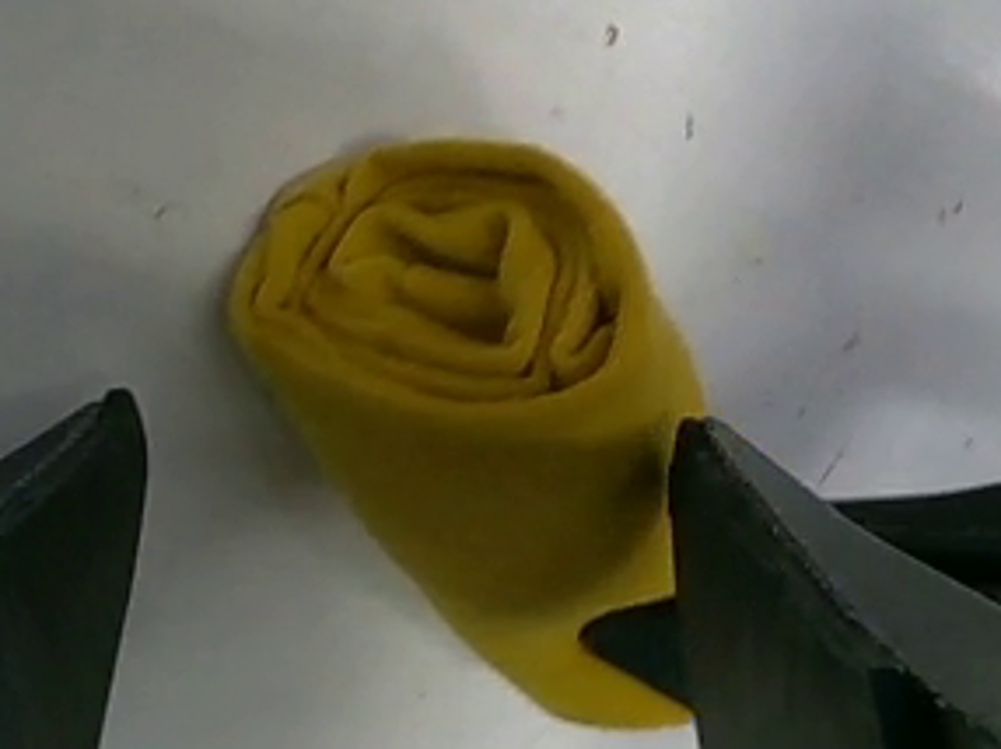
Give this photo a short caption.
Rolled yellow cloth near gripper fingers
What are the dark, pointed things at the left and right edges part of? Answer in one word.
Gripper
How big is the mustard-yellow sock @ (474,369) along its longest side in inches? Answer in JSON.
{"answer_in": 2.7}
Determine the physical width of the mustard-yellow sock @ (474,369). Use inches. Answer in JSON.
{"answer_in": 1.8}
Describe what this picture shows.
A rolled-up piece of mustard-yellow fabric rests on a scuffed white surface between the dark fingers of a gripper.
